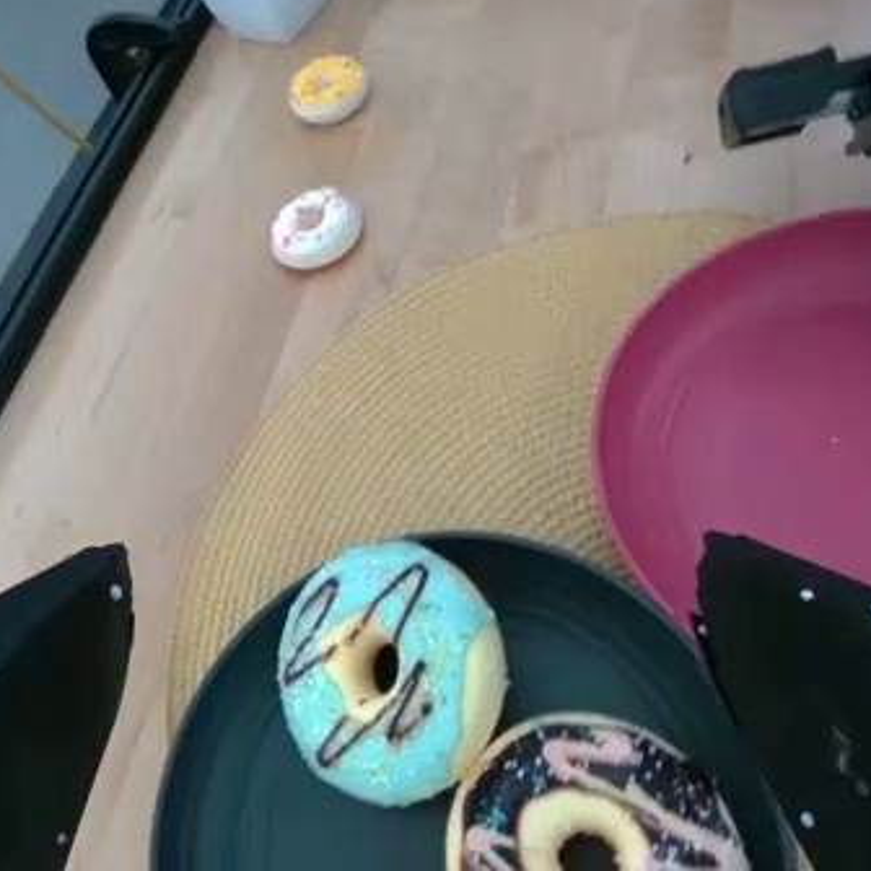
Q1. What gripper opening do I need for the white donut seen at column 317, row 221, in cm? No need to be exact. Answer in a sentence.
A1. The white donut seen at column 317, row 221 measures 5 centimeters across.

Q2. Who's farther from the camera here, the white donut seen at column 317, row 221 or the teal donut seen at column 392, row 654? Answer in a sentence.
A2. Checking the white donut seen at column 317, row 221 against the teal donut seen at column 392, row 654, the farther from the camera turns out to be the white donut.

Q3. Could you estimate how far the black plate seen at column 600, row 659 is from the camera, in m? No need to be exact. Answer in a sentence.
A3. The black plate seen at column 600, row 659 lies at roughly 0.28 meters from the camera.

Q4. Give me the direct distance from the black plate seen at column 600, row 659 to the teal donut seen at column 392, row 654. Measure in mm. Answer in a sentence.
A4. The actual distance between the black plate seen at column 600, row 659 and the teal donut seen at column 392, row 654 is close to 69 millimeters.

